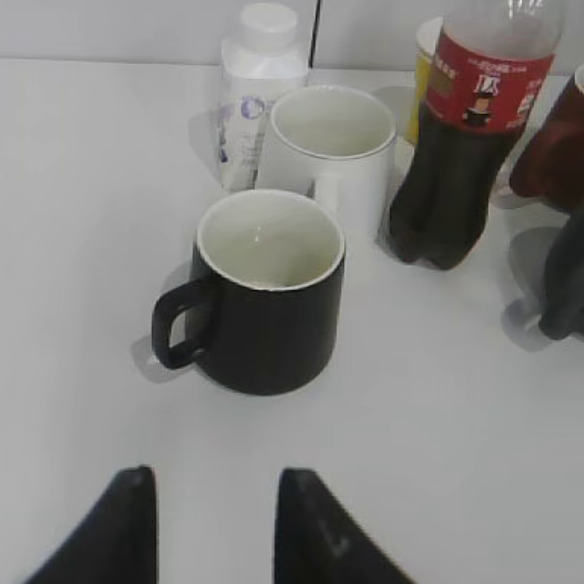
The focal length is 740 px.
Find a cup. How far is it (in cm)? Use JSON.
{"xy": [260, 298], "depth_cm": 36.9}
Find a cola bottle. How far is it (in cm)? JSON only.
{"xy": [498, 38], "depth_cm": 39.0}
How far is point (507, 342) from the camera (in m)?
0.458
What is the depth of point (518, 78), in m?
0.394
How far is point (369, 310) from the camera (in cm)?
47.5
